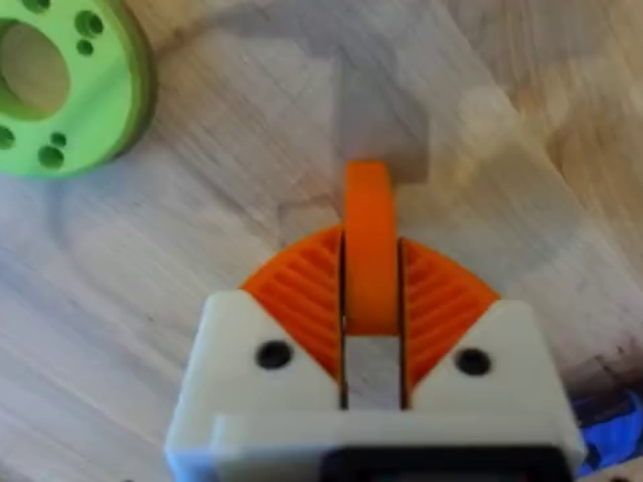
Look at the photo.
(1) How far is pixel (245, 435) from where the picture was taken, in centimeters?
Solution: Around 11.7 cm.
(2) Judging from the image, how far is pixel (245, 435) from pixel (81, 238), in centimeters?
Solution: 17.5 cm
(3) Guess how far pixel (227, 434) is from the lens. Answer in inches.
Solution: Pixel (227, 434) sits about 4.7 in away.
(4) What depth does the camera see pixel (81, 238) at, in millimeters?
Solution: 252 mm, roughly.
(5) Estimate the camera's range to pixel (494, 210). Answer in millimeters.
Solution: That's 248 mm.
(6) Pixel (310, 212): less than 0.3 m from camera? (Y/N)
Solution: Y.
